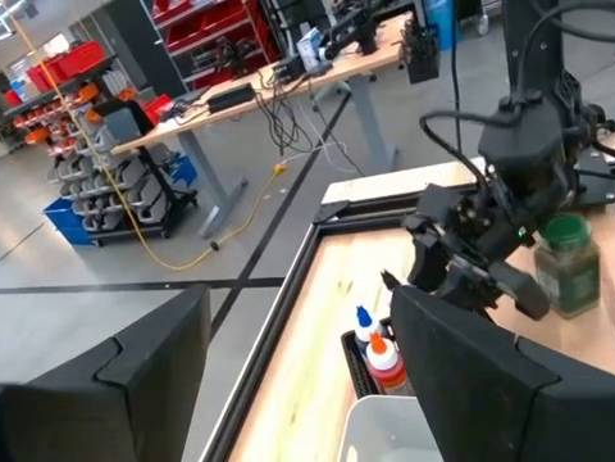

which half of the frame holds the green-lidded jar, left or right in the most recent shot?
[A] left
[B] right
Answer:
[B] right
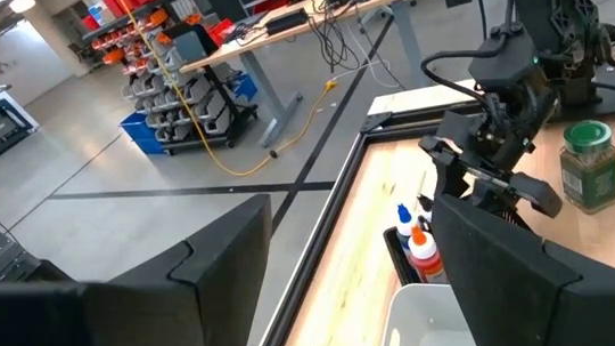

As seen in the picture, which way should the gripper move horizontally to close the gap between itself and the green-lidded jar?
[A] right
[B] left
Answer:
[A] right
